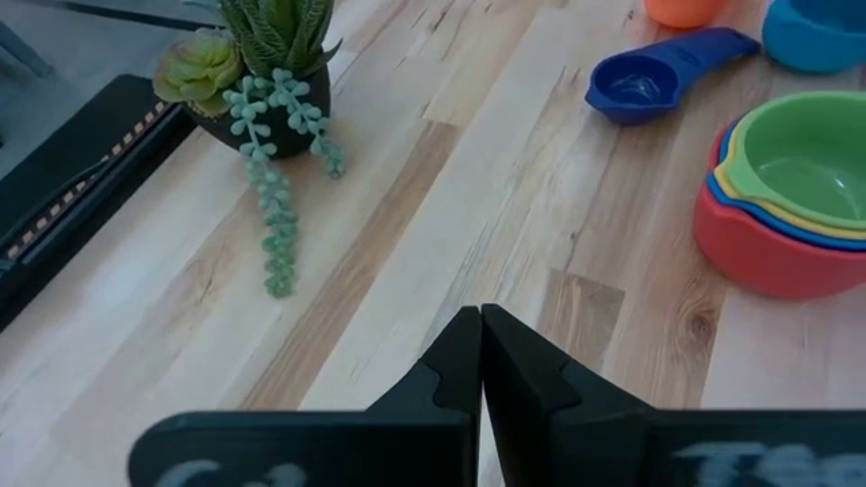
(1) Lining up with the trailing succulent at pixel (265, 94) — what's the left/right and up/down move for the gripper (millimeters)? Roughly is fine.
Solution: Translate 120 mm to the left and 53 mm up.
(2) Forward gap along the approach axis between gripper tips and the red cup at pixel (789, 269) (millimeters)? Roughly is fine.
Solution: The red cup at pixel (789, 269) is 73 mm ahead.
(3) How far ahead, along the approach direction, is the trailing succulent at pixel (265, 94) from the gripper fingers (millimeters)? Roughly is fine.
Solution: Close to 198 mm.
